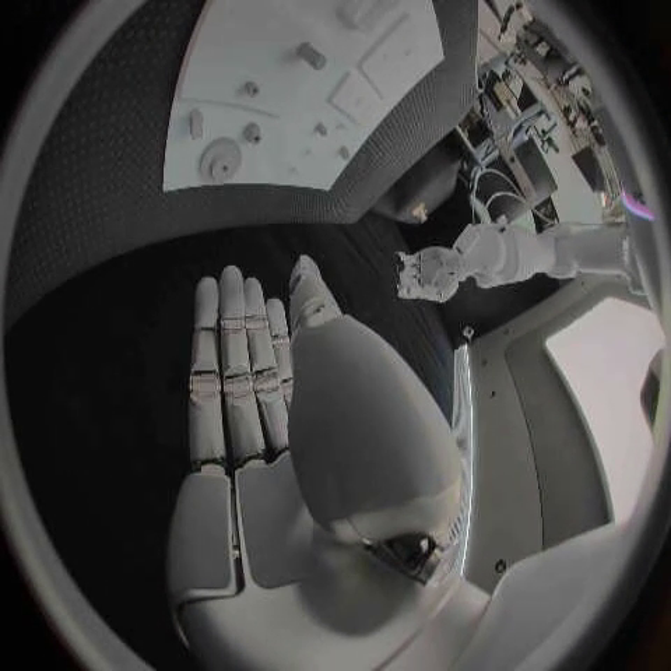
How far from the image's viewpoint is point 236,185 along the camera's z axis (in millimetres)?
254

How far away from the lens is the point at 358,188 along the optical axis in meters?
0.547

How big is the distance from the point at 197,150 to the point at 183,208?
87 mm

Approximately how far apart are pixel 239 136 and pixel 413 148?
57.4 centimetres

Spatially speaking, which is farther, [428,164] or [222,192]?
[428,164]

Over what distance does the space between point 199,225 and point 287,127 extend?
199 mm

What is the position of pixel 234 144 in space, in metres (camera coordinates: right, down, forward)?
(-0.132, -0.208, 0.186)

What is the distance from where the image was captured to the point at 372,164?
0.455 meters

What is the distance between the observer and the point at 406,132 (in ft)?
1.236

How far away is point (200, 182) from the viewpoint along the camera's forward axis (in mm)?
197

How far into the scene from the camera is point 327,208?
54.9cm

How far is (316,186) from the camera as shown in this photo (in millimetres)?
405

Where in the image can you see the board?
[280,126]

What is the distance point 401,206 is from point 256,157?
62.07 inches

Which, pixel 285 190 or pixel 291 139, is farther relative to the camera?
pixel 285 190

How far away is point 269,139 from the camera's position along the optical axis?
0.215 meters

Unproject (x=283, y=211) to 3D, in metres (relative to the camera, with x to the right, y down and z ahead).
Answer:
(-0.116, -0.241, 0.415)

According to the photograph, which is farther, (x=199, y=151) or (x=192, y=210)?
(x=192, y=210)
